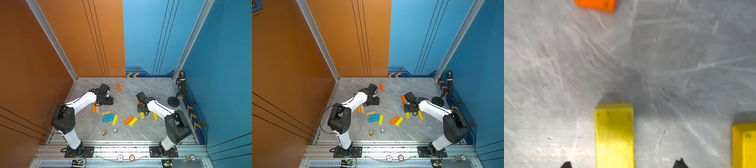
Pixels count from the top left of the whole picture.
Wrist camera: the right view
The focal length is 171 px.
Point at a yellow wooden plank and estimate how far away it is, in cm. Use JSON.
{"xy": [614, 133], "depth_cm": 12.8}
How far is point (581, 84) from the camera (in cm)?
13.8
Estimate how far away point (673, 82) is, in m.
0.139
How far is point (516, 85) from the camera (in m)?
0.138
